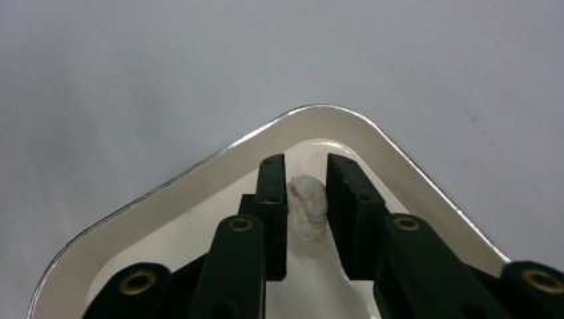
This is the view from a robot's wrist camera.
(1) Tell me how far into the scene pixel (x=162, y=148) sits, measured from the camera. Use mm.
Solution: It's roughly 147 millimetres from the lens.
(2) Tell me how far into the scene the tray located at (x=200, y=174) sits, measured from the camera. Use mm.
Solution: It's roughly 122 millimetres from the lens.
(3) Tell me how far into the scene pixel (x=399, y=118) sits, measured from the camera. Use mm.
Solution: It's roughly 147 millimetres from the lens.
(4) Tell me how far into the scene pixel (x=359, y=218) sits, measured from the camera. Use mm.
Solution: It's roughly 74 millimetres from the lens.
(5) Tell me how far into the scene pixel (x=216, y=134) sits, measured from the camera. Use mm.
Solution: It's roughly 149 millimetres from the lens.
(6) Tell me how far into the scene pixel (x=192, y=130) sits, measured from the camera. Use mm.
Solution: It's roughly 151 millimetres from the lens.
